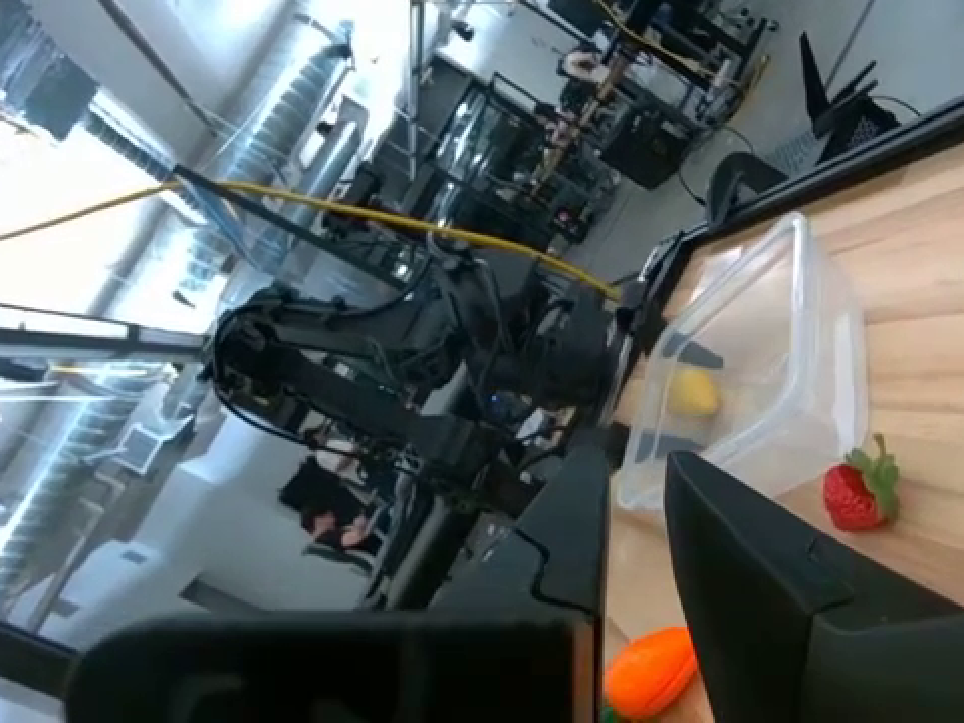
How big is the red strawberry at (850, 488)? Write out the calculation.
True size ~ 3.7 cm
Opposite edges: (823, 498), (899, 472)
Size in pixels = sqrt((899 - 823)**2 + (498 - 472)**2) = 80 px
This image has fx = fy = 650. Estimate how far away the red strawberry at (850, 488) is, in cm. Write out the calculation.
Depth = focal length * true size / size in pixels = 650 * 3.7 / 80 = 30.1 cm
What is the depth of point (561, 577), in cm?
6.4
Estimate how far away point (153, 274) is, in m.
3.808
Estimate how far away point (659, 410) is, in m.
0.495
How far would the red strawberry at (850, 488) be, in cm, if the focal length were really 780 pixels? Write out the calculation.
Depth = focal length * true size / size in pixels = 780 * 3.7 / 80 = 36.1 cm
